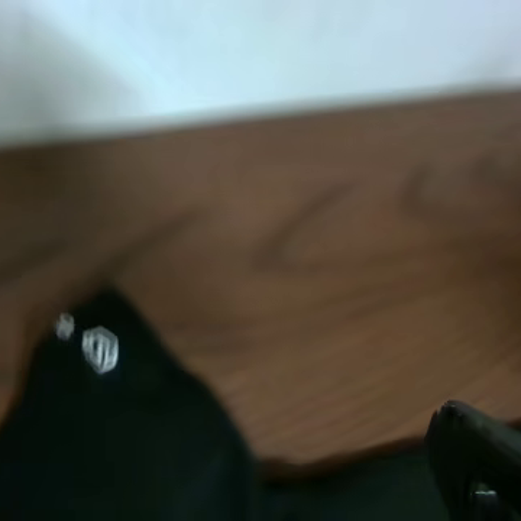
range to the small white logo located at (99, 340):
0.240 metres
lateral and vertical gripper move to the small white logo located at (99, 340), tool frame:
Left 0.056 metres; down 0.070 metres
